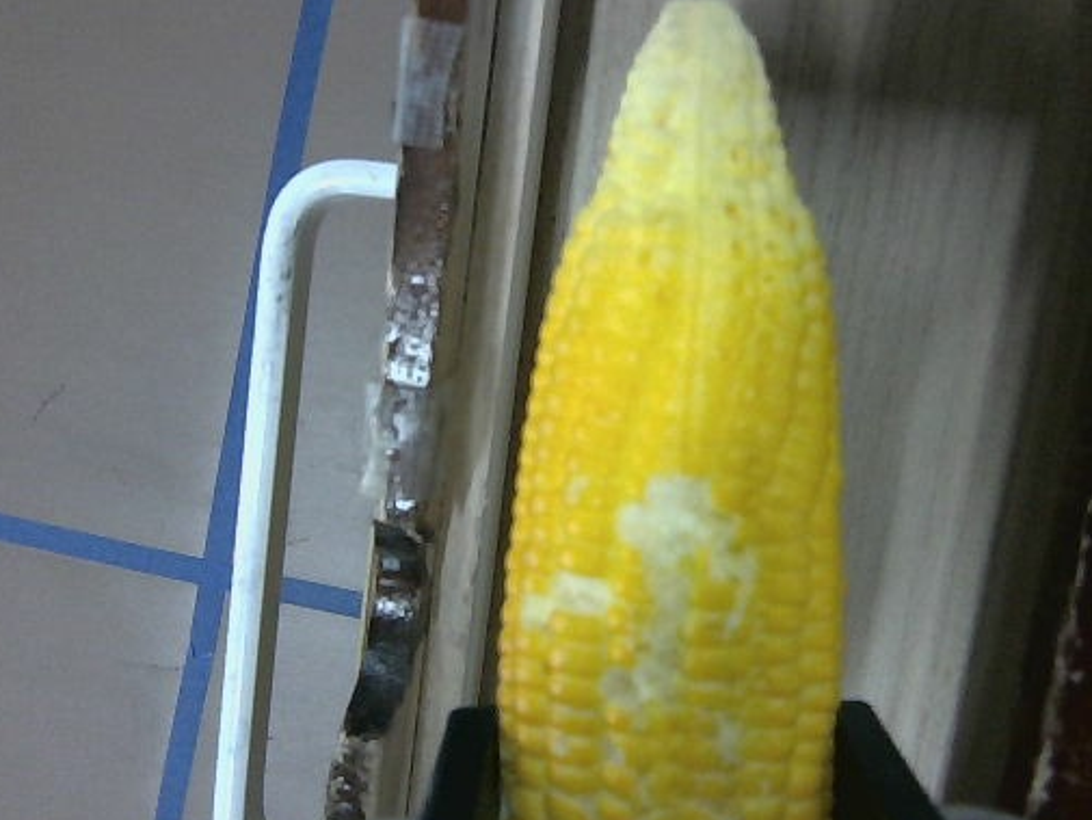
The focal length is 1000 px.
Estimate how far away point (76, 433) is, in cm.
37.0
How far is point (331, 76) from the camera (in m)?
0.358
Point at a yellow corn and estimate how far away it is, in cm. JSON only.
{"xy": [671, 628], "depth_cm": 13.1}
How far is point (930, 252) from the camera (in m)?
0.235
